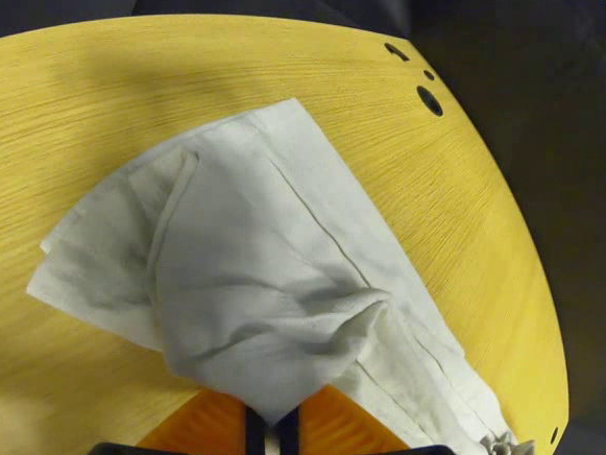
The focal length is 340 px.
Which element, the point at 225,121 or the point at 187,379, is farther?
the point at 225,121

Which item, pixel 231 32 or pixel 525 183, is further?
pixel 525 183

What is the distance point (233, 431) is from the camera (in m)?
0.078

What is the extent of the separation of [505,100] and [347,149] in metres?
0.325

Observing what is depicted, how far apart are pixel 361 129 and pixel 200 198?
0.154 metres

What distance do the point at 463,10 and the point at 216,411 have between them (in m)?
0.532

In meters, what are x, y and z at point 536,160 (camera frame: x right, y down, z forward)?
(0.335, -0.105, 0.382)

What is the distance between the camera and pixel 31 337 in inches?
3.36

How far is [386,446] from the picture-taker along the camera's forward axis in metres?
0.072

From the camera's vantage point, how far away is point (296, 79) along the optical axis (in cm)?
22.0

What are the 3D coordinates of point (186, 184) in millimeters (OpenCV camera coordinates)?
(-51, -22, 139)

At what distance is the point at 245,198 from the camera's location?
152mm

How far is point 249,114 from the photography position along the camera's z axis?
0.176 m

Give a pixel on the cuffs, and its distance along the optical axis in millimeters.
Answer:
[238, 363], 112 millimeters

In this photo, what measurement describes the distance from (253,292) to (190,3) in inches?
19.36

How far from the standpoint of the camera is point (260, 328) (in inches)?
4.93

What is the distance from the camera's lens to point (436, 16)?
363mm

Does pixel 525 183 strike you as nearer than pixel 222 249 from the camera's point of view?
No
